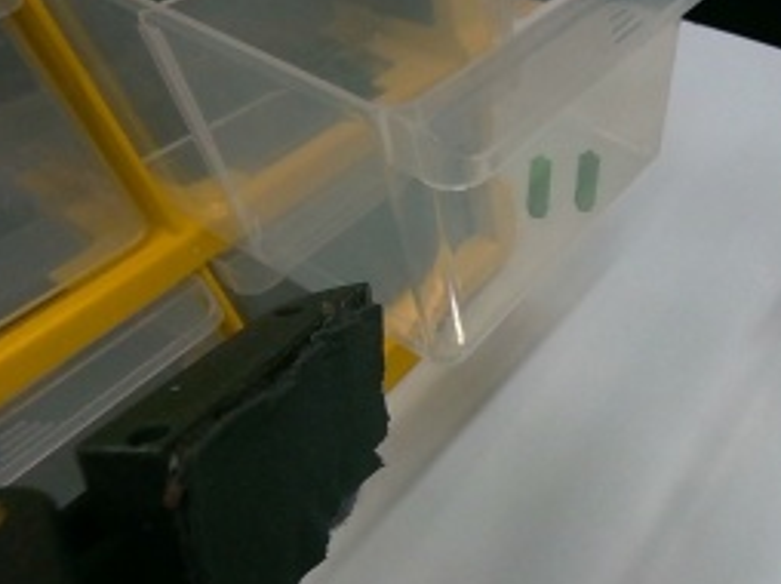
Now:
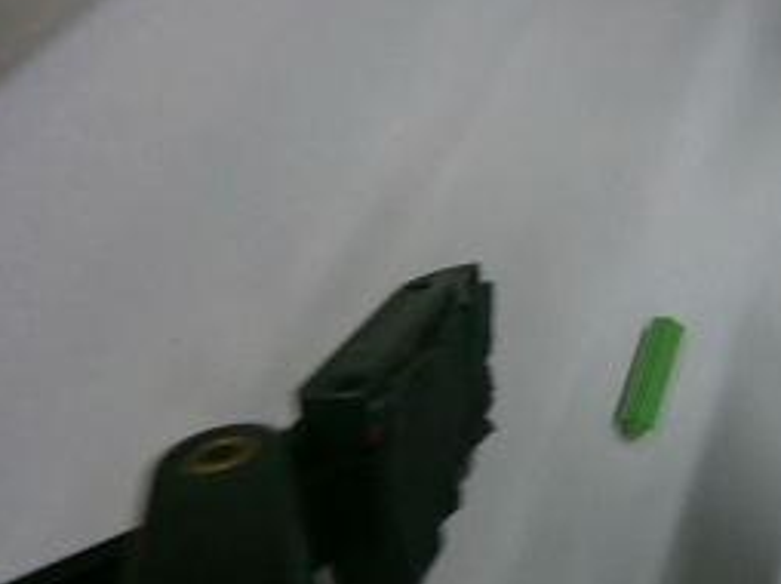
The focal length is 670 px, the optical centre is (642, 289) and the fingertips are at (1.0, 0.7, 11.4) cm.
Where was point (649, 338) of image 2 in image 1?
out of view
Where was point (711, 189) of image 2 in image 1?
out of view
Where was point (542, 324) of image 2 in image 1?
[767, 570]
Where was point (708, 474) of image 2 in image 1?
out of view
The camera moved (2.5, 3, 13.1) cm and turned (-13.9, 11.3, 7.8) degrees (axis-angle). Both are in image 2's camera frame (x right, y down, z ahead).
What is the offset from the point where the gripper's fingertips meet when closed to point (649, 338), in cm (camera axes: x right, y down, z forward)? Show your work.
Match in image 1: out of view, so can't triangulate
Depth ≈ 14.0 cm
Right of the camera = (x - centre x) · depth / focal length = (649 - 642) · 14.0 / 670 = 0.1 cm
Down from the camera = (y - centre y) · depth / focal length = (338 - 289) · 14.0 / 670 = 1.0 cm
Offset = (right, down, depth) - fingertips = (0.1, 1.0, 14.0) - (1.0, 0.7, 11.4) = (-0.9, 0.3, 2.6) cm
Between the fingers? no
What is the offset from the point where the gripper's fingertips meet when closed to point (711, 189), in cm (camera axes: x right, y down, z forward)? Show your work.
Match in image 1: out of view, so can't triangulate
Depth ≈ 16.6 cm
Right of the camera = (x - centre x) · depth / focal length = (711 - 642) · 16.6 / 670 = 1.7 cm
Down from the camera = (y - centre y) · depth / focal length = (189 - 289) · 16.6 / 670 = -2.5 cm
Offset = (right, down, depth) - fingertips = (1.7, -2.5, 16.6) - (1.0, 0.7, 11.4) = (0.7, -3.2, 5.2) cm
Between the fingers? no
